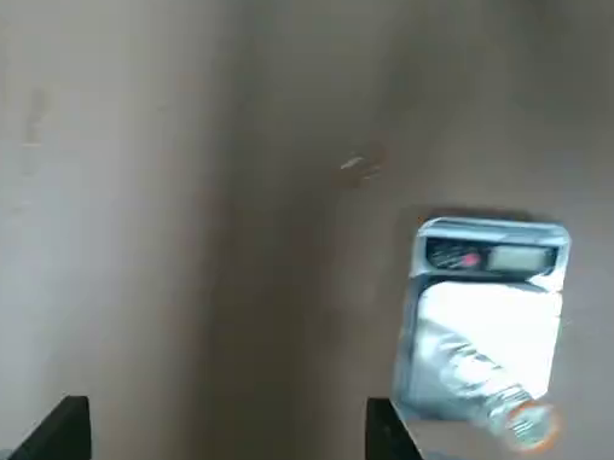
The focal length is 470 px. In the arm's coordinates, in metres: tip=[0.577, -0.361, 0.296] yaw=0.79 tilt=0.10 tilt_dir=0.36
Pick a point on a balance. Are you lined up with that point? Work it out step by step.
Balance: at (488, 273)
Going straight down, the gripper lands at: (224, 254)
Offset right in the image ≈ 0.255 m
Offset up in the image ≈ -0.020 m
Image right, in the arm's axes = (cos(yaw), sin(yaw)) = (cos(0.79), sin(0.79)) = (0.704, 0.710)
Image up, in the arm's axes = (-sin(yaw), cos(yaw)) = (-0.710, 0.704)
Move = offset right × image right + offset up × image up = 0.255 × (0.704, 0.710) + (-0.020) × (-0.710, 0.704) = (0.194, 0.167) m
New position = tip + move = (0.577, -0.361) + (0.194, 0.167) = (0.771, -0.194) m
Length of the move = √(0.194² + 0.167²) = 0.256 m
Lined up (within 0.02 m)? 0.256 ≥ 0.02, so no
